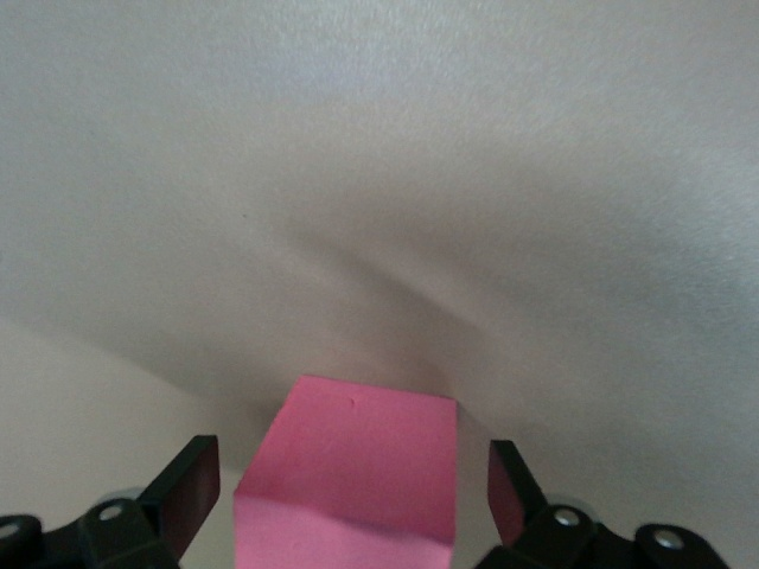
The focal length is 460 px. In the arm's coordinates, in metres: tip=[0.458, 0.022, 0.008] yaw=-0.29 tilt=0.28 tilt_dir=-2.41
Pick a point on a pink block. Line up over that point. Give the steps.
Pink block: at (346, 486)
Going straight down, the gripper lands at: (354, 463)
Gap right in the picture ≈ 0.005 m
Gap up in the picture ≈ 0.018 m, ignoring height (the point only appears below the landing spot because of the viewpoint)
Picture right, in the arm's axes = (cos(yaw), sin(yaw)) = (cos(-0.29), sin(-0.29)) = (0.958, -0.286)
Picture up, in the arm's axes = (-sin(yaw), cos(yaw)) = (0.286, 0.958)
Move = gap right × picture right + gap up × picture up = 0.005 × (0.958, -0.286) + 0.018 × (0.286, 0.958) = (0.010, 0.016) m
Goal = tip + move = (0.458, 0.022) + (0.010, 0.016) = (0.468, 0.038) m
Length of the move = √(0.010² + 0.016²) = 0.019 m
Lined up already (within 0.02 m)? 0.019 < 0.02, so yes
